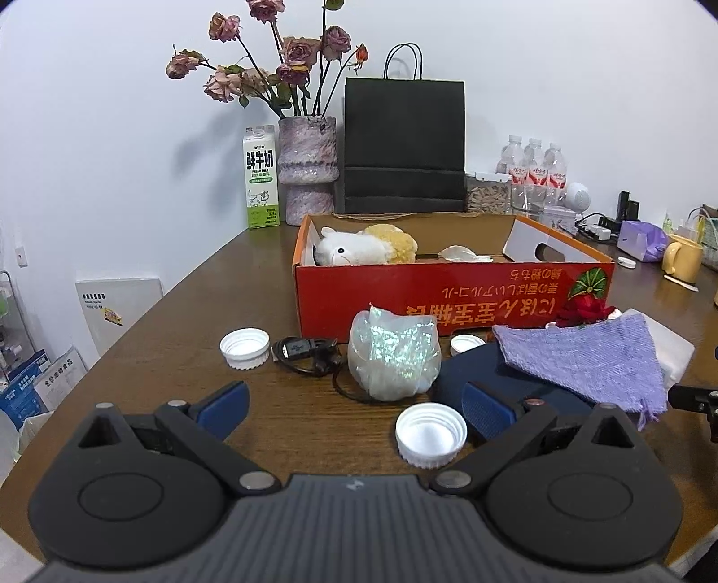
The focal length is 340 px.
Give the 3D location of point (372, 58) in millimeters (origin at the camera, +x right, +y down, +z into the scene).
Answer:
(38, -574, 643)

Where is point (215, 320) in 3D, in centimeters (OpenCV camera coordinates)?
(-14.9, 2.1, 33.3)

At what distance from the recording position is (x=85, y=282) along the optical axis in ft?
2.949

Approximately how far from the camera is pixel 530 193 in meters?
0.684

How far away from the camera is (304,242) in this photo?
12.69 inches

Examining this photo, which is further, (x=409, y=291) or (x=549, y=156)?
(x=549, y=156)

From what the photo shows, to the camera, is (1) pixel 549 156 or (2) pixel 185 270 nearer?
(1) pixel 549 156

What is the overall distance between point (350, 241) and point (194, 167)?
63.8 centimetres

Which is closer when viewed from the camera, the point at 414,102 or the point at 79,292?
the point at 414,102

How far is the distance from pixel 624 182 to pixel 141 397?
118.1 cm

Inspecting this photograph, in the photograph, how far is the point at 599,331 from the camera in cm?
22.3

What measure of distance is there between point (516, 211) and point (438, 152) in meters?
0.219

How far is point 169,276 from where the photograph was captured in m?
0.895

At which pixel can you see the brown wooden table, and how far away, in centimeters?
[287, 422], 20.6 centimeters

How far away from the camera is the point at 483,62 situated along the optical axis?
630 mm

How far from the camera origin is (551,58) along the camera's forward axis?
0.598 m

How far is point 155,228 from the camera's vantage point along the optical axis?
32.72 inches

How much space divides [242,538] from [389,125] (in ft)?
2.333
